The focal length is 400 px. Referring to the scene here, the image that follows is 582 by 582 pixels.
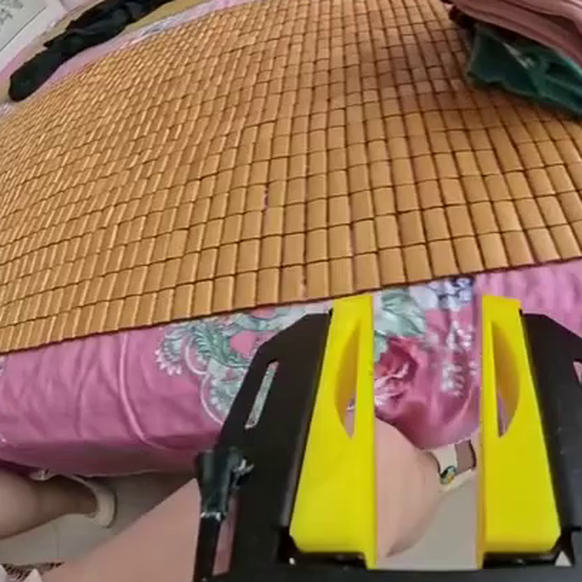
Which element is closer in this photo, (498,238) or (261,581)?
(261,581)

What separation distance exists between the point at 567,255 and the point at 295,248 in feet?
0.880

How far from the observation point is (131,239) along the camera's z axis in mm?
505

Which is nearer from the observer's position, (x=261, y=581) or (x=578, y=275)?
(x=261, y=581)

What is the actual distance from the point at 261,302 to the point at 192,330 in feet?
0.258

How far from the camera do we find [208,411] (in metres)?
0.374

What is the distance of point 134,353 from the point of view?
0.422 m

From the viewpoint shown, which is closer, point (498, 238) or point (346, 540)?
point (346, 540)

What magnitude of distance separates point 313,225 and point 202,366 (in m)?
0.179

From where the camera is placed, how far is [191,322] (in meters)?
0.413

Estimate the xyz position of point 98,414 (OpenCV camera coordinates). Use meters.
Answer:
(-0.220, 0.130, 0.421)

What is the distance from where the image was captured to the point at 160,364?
40.6cm

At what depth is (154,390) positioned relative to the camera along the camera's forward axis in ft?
1.309

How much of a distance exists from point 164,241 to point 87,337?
14.4 cm

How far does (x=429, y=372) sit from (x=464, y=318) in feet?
0.188

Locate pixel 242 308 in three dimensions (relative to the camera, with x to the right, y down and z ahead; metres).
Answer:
(-0.048, 0.016, 0.396)

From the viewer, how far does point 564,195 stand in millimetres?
334

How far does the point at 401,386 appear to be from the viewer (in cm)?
33.0

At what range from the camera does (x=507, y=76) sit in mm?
419

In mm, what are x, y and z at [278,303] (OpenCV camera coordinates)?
(-13, 12, 386)

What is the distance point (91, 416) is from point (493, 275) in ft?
1.470
